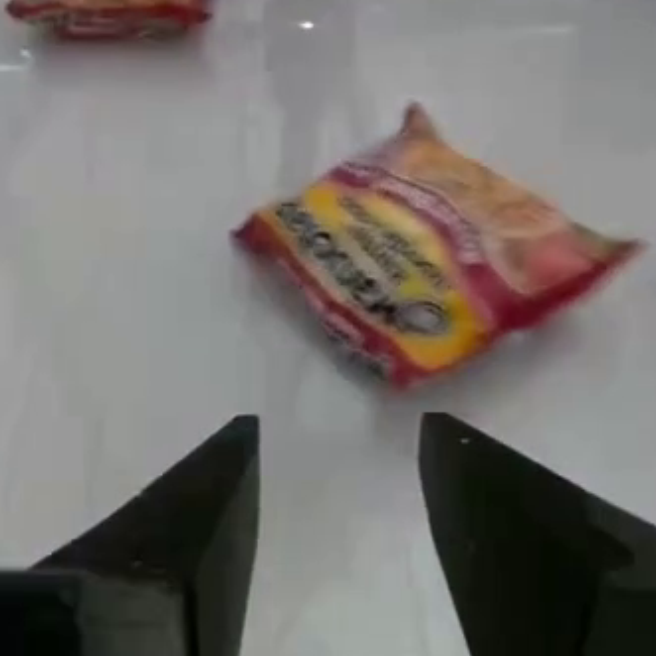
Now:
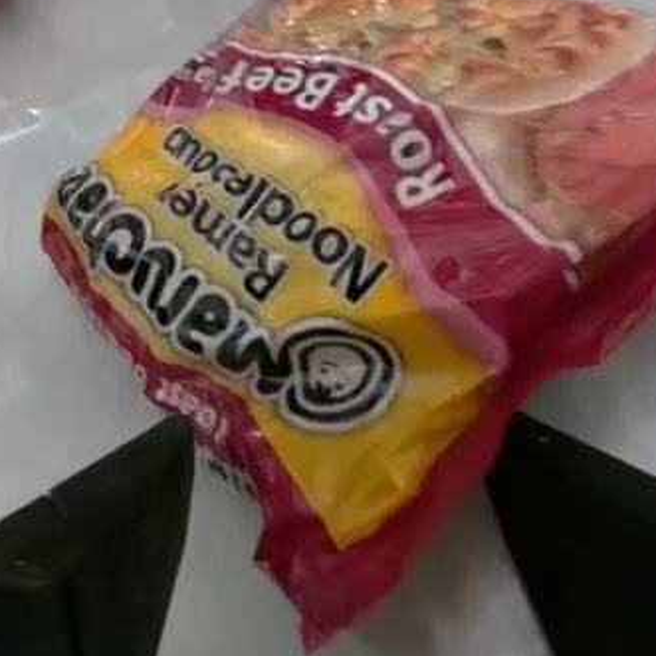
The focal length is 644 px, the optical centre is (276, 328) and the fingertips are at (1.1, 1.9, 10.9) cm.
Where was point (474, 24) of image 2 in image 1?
[495, 194]
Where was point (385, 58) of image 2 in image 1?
[455, 196]
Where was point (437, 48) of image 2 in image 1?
[478, 200]
